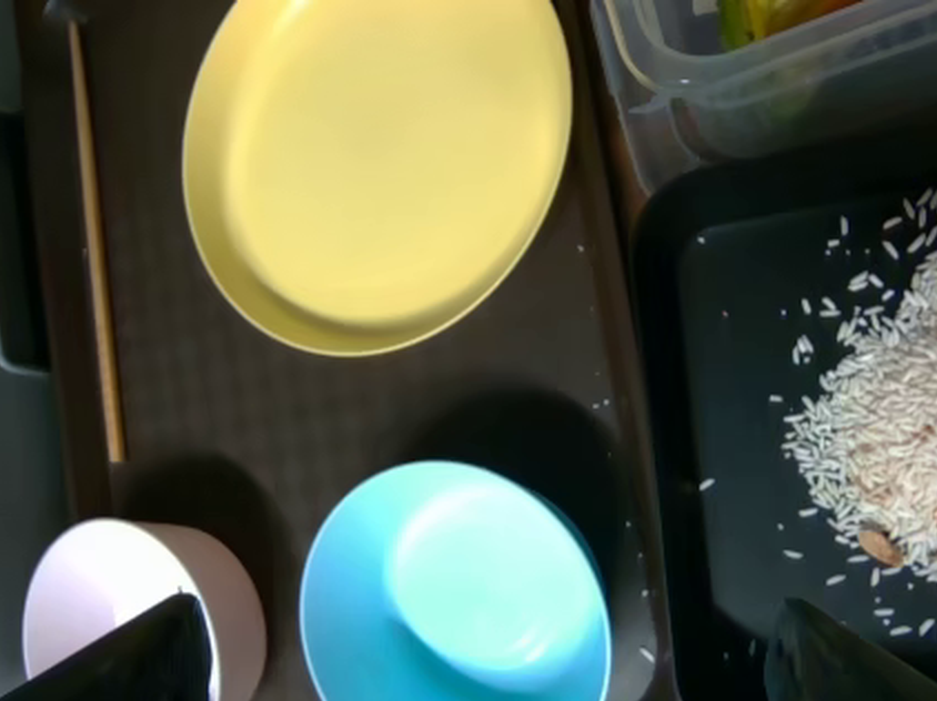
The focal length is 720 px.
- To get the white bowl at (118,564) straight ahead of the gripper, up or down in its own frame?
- Down.
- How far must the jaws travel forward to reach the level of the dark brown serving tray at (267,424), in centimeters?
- 23.0 cm.
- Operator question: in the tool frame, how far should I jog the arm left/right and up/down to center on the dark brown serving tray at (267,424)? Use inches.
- Left by 4.0 in; down by 3.2 in.
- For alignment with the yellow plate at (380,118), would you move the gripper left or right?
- Left.
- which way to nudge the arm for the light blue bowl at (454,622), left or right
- Left.
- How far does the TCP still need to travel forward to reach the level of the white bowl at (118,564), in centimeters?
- 20.3 cm.
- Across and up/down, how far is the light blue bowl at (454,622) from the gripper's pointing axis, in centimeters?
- Left by 1.2 cm; down by 13.7 cm.
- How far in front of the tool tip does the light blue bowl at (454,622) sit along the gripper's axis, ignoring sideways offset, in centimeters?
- 15.9 cm.
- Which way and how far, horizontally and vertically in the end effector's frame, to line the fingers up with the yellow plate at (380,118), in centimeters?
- Left by 4.5 cm; up by 5.1 cm.
